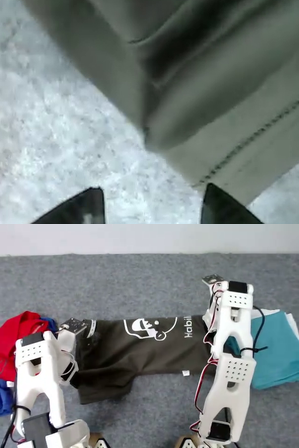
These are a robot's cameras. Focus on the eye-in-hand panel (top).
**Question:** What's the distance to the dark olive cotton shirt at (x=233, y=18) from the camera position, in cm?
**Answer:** roughly 13.7 cm

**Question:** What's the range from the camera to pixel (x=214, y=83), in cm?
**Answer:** roughly 14.0 cm

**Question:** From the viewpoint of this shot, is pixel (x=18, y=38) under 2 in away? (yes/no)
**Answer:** no

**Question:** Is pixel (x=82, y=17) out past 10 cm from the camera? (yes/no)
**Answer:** yes

